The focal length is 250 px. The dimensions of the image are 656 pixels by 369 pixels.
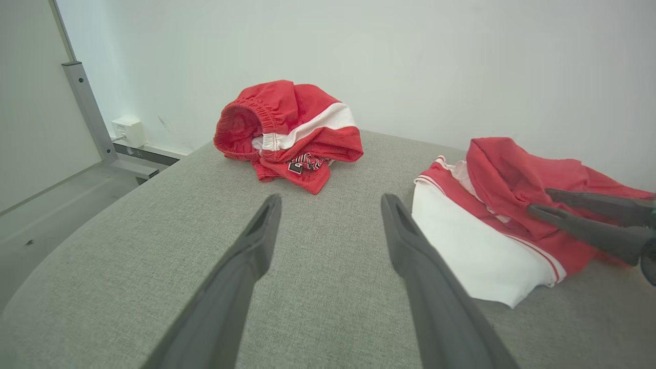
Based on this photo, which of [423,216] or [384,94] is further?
[384,94]

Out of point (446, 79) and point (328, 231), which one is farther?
point (446, 79)

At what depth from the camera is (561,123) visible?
0.550 meters

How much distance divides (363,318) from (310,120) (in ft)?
0.732

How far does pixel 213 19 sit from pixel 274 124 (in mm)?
558

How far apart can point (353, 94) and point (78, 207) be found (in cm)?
90.3

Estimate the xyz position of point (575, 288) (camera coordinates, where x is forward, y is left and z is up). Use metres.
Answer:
(0.220, -0.229, -0.086)

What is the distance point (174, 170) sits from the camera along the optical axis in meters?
0.332

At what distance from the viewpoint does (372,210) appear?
280 millimetres

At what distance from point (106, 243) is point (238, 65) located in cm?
59.1

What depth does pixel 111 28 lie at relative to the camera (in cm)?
69.3

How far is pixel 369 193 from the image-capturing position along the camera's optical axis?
0.994 feet

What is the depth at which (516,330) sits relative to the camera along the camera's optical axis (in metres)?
0.188

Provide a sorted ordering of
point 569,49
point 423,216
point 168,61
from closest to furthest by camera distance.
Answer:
1. point 423,216
2. point 569,49
3. point 168,61

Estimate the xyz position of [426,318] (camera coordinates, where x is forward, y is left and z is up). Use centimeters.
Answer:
(6.8, -2.7, -3.4)

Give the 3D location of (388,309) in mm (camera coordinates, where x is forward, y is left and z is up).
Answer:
(197, -48, -90)

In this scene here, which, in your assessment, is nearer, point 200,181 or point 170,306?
point 170,306

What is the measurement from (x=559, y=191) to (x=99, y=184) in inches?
44.10

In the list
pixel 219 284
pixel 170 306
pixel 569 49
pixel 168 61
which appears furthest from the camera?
pixel 168 61

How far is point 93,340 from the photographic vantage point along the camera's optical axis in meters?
0.167

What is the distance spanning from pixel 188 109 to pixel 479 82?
0.810 m

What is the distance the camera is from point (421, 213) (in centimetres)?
25.3

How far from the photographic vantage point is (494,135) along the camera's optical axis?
599 mm
